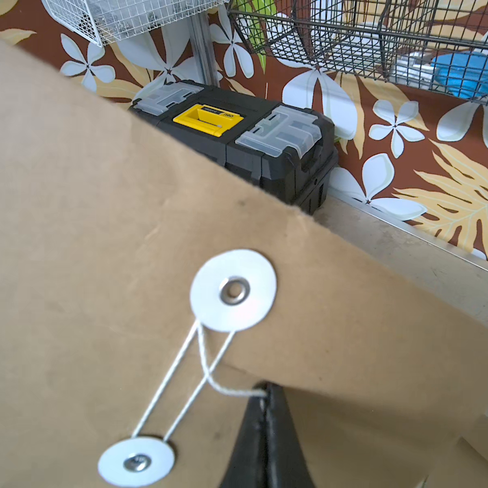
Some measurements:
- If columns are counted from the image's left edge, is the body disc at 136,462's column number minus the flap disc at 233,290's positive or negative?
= negative
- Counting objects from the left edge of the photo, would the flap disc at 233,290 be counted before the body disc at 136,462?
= no
